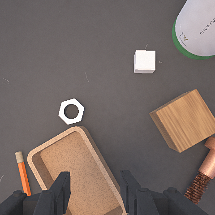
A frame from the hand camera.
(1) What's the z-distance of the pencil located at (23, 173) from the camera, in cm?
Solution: 25.4
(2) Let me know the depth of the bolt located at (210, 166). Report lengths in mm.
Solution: 233
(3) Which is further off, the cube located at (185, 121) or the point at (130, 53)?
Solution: point at (130, 53)
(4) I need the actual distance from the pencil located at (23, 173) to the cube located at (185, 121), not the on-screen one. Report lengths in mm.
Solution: 182
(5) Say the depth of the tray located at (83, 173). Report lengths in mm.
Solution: 256
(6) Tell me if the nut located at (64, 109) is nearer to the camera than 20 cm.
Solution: No.
